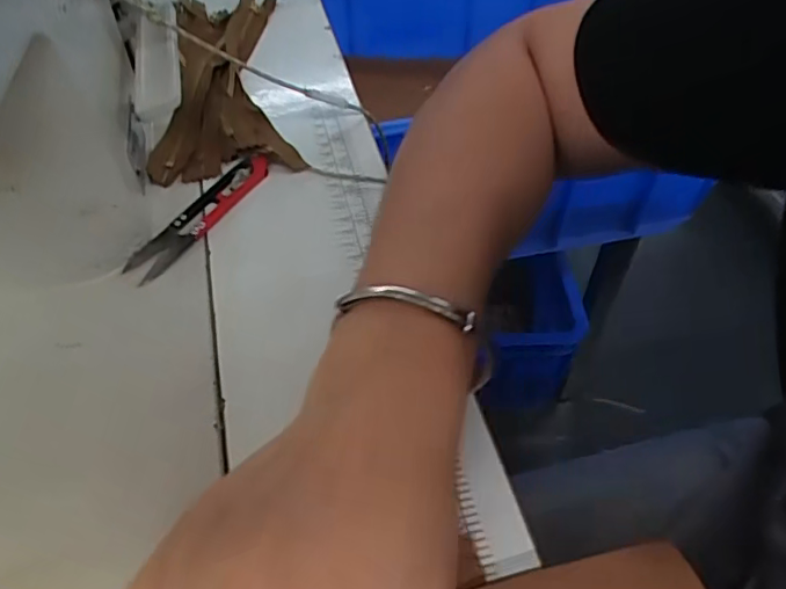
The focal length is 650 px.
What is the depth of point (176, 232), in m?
0.358
